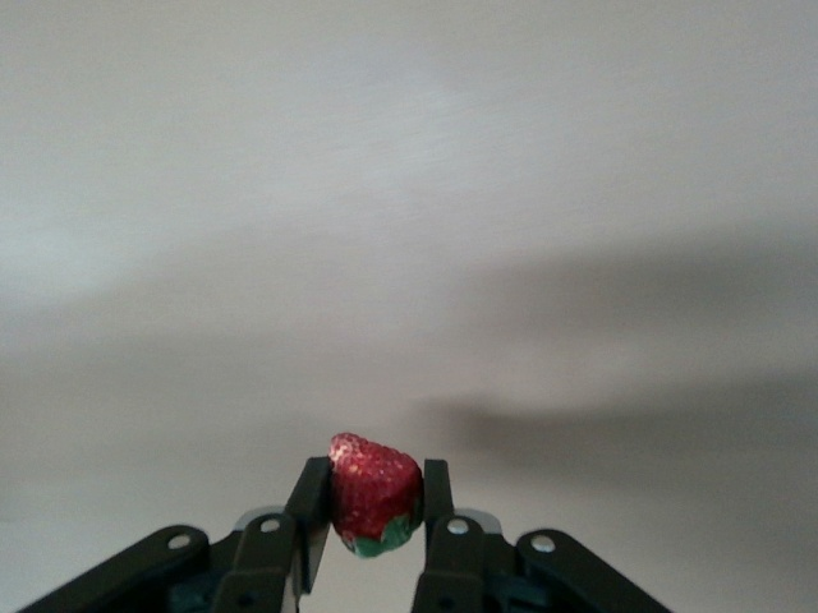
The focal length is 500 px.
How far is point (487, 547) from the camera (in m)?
0.115
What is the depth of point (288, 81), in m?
0.211
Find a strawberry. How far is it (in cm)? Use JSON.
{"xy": [376, 479], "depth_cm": 14.6}
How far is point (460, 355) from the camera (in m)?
0.214
